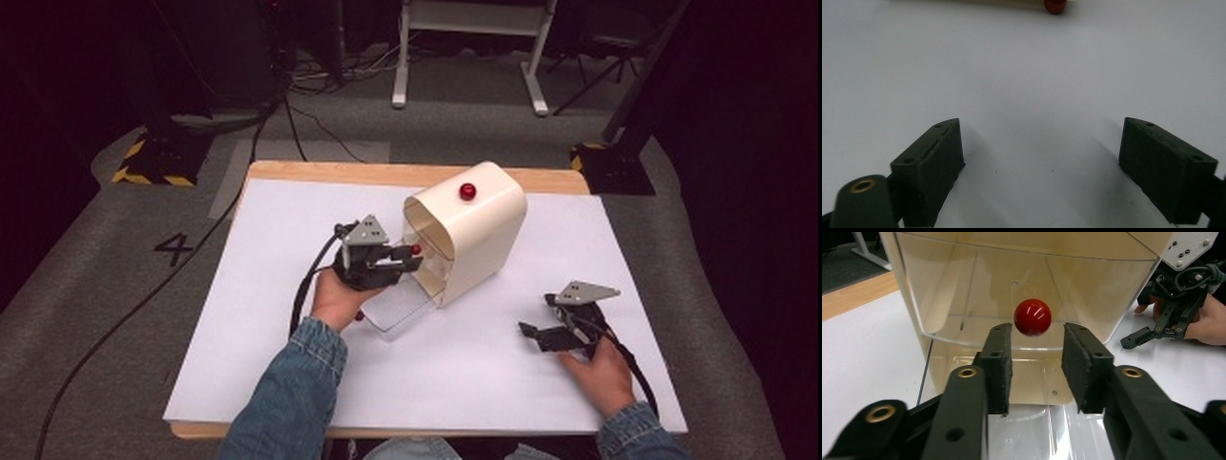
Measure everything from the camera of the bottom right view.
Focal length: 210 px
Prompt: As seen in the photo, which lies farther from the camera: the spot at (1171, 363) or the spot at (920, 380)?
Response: spot at (1171, 363)

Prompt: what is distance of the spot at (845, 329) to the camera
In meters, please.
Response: 0.253

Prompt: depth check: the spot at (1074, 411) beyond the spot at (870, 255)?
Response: no

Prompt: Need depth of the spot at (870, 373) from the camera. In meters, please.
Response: 0.216

